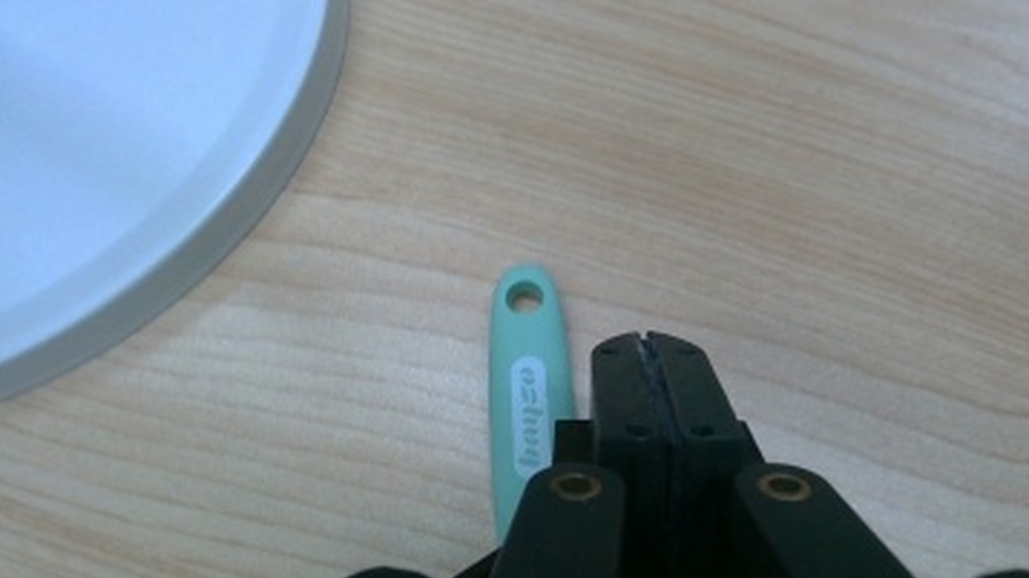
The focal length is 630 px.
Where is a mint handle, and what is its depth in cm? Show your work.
Position in the image: (524, 392)
Edges: (490, 404), (573, 404)
Apparent span = 573 - 490 = 83 px
Real span ≈ 1.7 cm
Distance from the camera = focal length · real span / apparent span = 630 · 1.7 / 83 = 12.9 cm
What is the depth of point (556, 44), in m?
0.17
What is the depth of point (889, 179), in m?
0.15
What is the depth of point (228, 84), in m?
0.15
